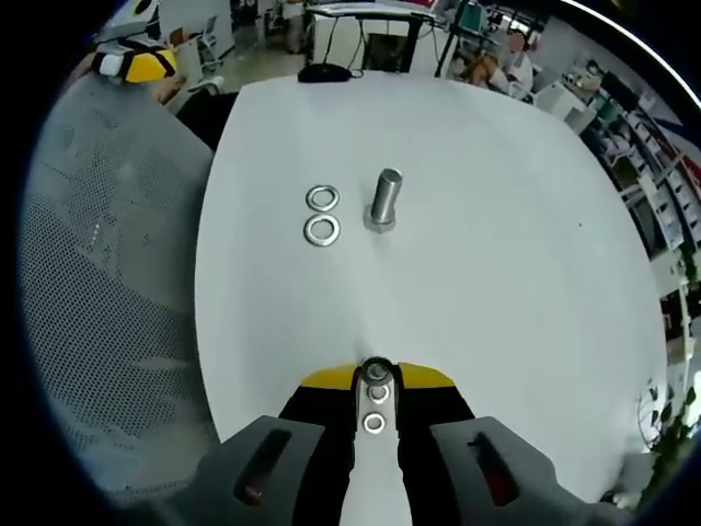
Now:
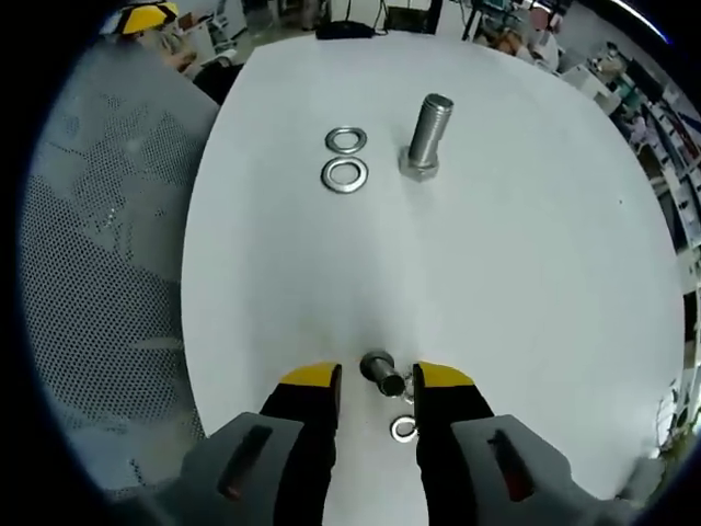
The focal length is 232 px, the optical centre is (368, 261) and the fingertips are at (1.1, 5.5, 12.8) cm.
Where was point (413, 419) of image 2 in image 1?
[380, 416]
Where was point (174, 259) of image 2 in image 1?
[174, 290]
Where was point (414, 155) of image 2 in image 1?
[375, 214]
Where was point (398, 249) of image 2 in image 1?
[364, 290]
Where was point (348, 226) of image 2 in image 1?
[326, 273]
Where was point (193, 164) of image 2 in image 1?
[192, 209]
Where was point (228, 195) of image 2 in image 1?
[229, 246]
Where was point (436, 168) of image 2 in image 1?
[393, 223]
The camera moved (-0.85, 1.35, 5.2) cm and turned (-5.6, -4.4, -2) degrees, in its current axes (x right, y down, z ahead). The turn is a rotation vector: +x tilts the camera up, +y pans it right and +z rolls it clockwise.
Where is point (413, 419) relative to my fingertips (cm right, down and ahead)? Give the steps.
In image 1: (380, 416)
Lens distortion: too large to triangulate
Depth by eye ≈ 11.6 cm
Right of the camera ≈ 2.7 cm
Down from the camera ≈ 9.7 cm
From the fingertips = (right, down, depth) - fingertips = (2.7, 9.7, 11.6) - (1.1, 5.5, 12.8) = (1.6, 4.2, -1.2) cm
If I closed now, would that point be between the fingertips? no
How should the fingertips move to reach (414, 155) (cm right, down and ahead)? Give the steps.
In image 1: (375, 214)
Lens distortion: too large to triangulate
Depth by eye ≈ 15.5 cm
Right of the camera ≈ 3.4 cm
Down from the camera ≈ -7.8 cm
From the fingertips = (right, down, depth) - fingertips = (3.4, -7.8, 15.5) - (1.1, 5.5, 12.8) = (2.3, -13.3, 2.7) cm
If I closed now, would that point be between the fingertips? no
